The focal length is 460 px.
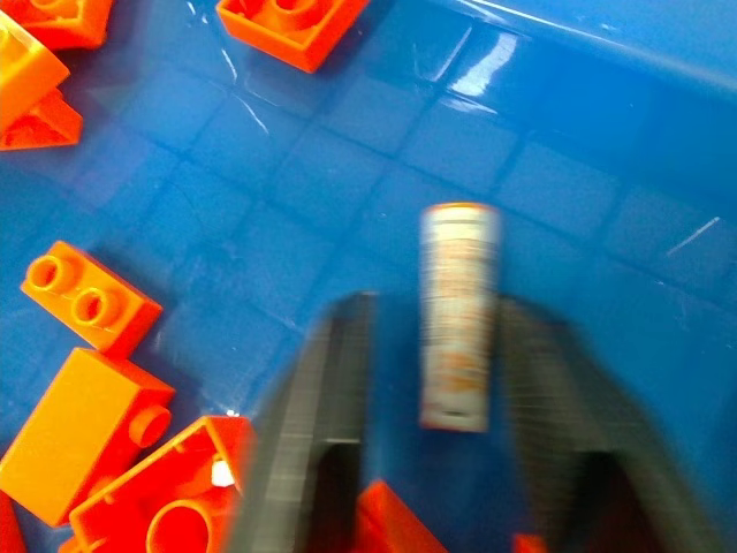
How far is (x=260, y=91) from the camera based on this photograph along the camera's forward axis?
0.130 meters

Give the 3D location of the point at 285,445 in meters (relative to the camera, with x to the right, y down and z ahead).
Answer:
(-0.011, 0.023, 0.061)

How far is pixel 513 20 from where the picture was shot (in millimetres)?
122

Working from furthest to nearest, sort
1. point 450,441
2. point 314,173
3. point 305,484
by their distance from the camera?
1. point 314,173
2. point 450,441
3. point 305,484

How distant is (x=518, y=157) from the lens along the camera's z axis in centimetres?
11.2

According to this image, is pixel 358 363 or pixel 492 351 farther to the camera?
pixel 492 351

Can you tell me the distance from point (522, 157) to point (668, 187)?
0.033m

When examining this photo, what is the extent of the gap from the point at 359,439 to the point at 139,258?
9.0 cm

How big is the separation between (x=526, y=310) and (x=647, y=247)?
1.56 inches

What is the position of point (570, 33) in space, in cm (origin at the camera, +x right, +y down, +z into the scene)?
(5.4, -6.3, 11.7)

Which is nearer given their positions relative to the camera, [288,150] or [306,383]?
[306,383]

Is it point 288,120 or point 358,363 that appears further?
point 288,120

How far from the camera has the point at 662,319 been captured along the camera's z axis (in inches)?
3.85

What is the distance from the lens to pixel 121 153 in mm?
133

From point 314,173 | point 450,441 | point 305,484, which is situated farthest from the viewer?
point 314,173

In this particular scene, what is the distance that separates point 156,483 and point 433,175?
9.5 centimetres

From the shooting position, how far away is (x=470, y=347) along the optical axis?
95mm

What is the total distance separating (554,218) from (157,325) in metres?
0.102

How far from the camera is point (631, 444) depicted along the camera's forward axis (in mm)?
60

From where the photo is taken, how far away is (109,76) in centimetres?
14.1

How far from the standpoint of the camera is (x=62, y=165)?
0.135 meters

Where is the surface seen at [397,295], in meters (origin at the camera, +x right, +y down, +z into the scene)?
(0.008, 0.004, 0.107)

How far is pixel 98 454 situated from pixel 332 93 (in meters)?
0.105
